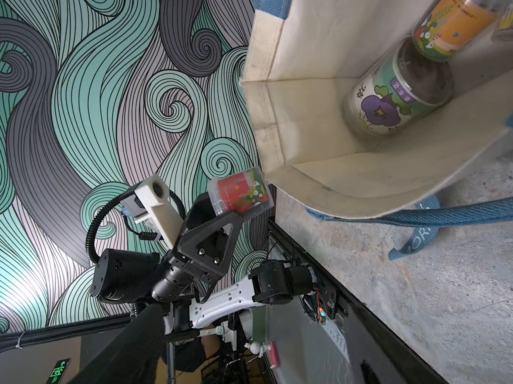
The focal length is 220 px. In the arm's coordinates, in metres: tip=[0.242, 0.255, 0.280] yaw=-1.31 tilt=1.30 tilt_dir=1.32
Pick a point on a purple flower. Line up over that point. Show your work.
Purple flower: pixel (395, 97)
Where the gripper would land: (250, 320)
Gap right in the picture ≈ -0.099 m (measured in the arm's xy plane; from this camera angle, the point appears right of the landing spot)
Gap up in the picture ≈ 0.158 m
Picture right, in the arm's axes = (cos(yaw), sin(yaw)) = (cos(-1.31), sin(-1.31)) = (0.258, -0.966)
Picture up, in the arm's axes = (-sin(yaw), cos(yaw)) = (0.966, 0.258)
Move = gap right * picture right + gap up * picture up = -0.099 * (0.258, -0.966) + 0.158 * (0.966, 0.258) = (0.127, 0.136) m
Target = tip + move = (0.242, 0.255) + (0.127, 0.136) = (0.369, 0.391) m
Length of the move = sqrt(0.127^2 + 0.136^2) = 0.186 m
Already lined up (within 0.02 m)? 0.186 >= 0.02, so no
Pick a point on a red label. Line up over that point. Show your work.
Red label: pixel (240, 192)
Where the gripper would land: (250, 320)
Gap right in the picture ≈ -0.173 m
Gap up in the picture ≈ 0.055 m
Picture right, in the arm's axes = (cos(yaw), sin(yaw)) = (cos(-1.31), sin(-1.31)) = (0.258, -0.966)
Picture up, in the arm's axes = (-sin(yaw), cos(yaw)) = (0.966, 0.258)
Move = gap right * picture right + gap up * picture up = -0.173 * (0.258, -0.966) + 0.055 * (0.966, 0.258) = (0.008, 0.181) m
Target = tip + move = (0.242, 0.255) + (0.008, 0.181) = (0.250, 0.436) m
Length of the move = sqrt(0.008^2 + 0.181^2) = 0.181 m
Already lined up (within 0.02 m)? 0.181 >= 0.02, so no
